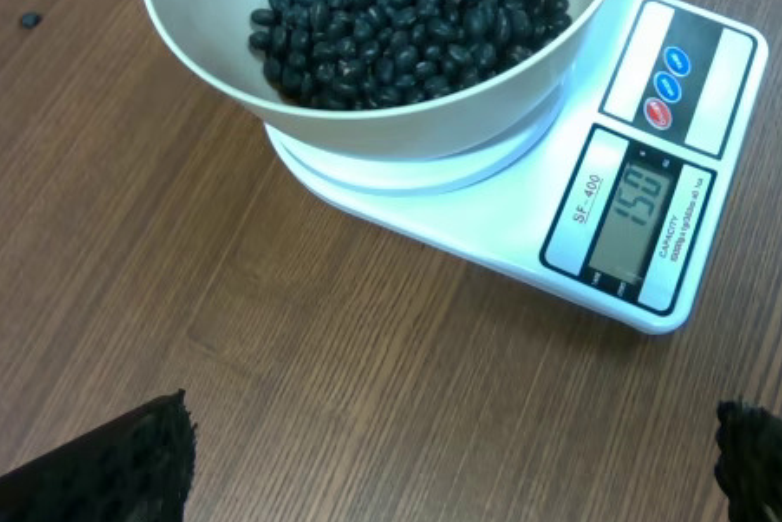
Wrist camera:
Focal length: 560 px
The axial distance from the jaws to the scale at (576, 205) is 14.1 cm.
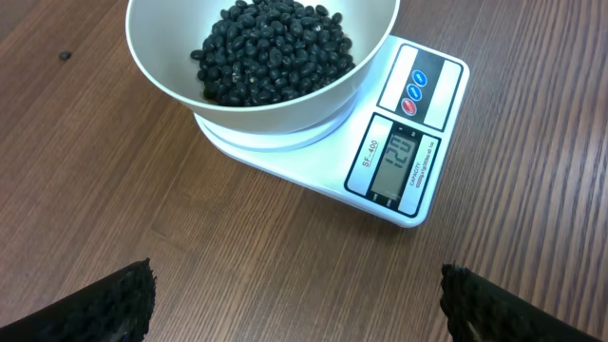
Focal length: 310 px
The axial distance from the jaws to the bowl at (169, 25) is 17.5 cm.
